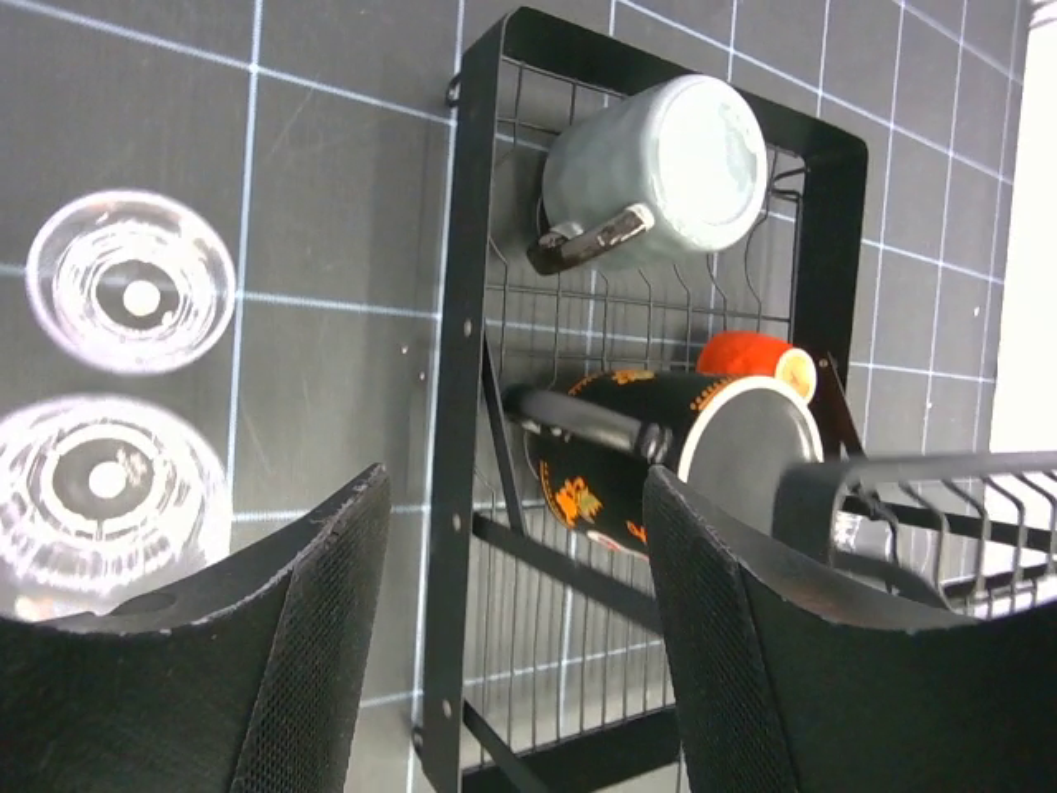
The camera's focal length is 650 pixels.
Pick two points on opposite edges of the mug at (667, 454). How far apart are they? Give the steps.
True size ≈ 14.8 cm
Endpoints: (539, 476), (815, 430)
Size in the image = √((815 − 539)² + (476 − 430)²) = 280 px
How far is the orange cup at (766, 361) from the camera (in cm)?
40.5
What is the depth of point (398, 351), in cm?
35.2
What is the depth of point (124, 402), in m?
0.29
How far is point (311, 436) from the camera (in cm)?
33.0
